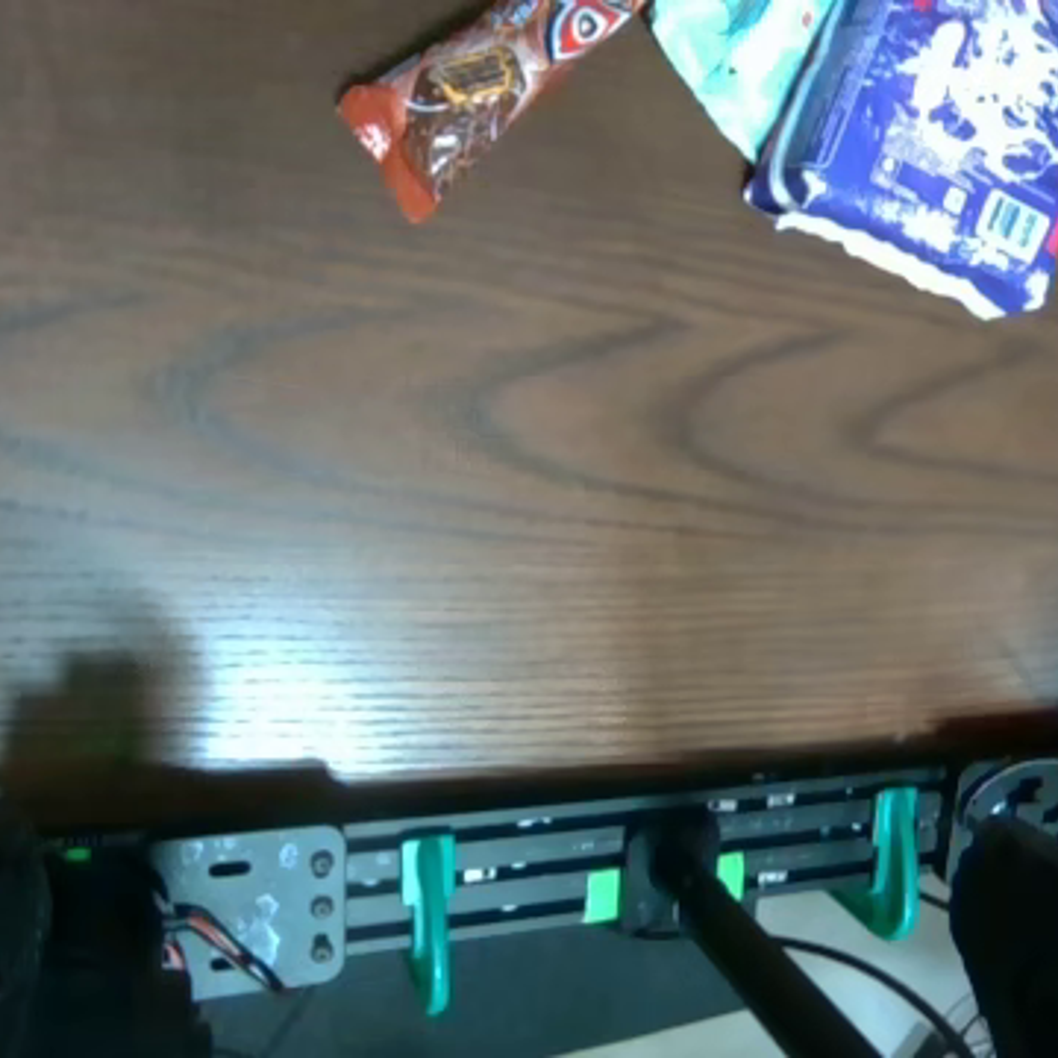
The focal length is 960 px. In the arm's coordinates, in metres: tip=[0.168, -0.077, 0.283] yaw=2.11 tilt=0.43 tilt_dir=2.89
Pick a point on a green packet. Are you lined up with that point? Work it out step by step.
Green packet: at (747, 54)
Where the gripper would land: (264, 499)
Error right in the picture ≈ 0.183 m
Error up in the picture ≈ 0.173 m
Picture right, in the arm's axes = (cos(yaw), sin(yaw)) = (cos(2.11), sin(2.11)) = (-0.513, 0.858)
Picture up, in the arm's axes = (-sin(yaw), cos(yaw)) = (-0.858, -0.513)
Move = error right · picture right + error up · picture up = 0.183 · (-0.513, 0.858) + 0.173 · (-0.858, -0.513) = (-0.242, 0.068) m
Target = tip + move = (0.168, -0.077) + (-0.242, 0.068) = (-0.074, -0.009) m
Length of the move = √((-0.242)² + 0.068²) = 0.251 m
Lined up (within 0.02 m)? 0.251 ≥ 0.02, so no
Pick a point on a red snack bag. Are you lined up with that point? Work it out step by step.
Red snack bag: at (427, 116)
Where the gripper would land: (264, 499)
Error right in the picture ≈ 0.060 m
Error up in the picture ≈ 0.143 m
Picture right, in the arm's axes = (cos(yaw), sin(yaw)) = (cos(2.11), sin(2.11)) = (-0.513, 0.858)
Picture up, in the arm's axes = (-sin(yaw), cos(yaw)) = (-0.858, -0.513)
Move = error right · picture right + error up · picture up = 0.060 · (-0.513, 0.858) + 0.143 · (-0.858, -0.513) = (-0.153, -0.022) m
Target = tip + move = (0.168, -0.077) + (-0.153, -0.022) = (0.015, -0.099) m
Length of the move = √((-0.153)² + (-0.022)²) = 0.155 m
Lined up (within 0.02 m)? 0.155 ≥ 0.02, so no
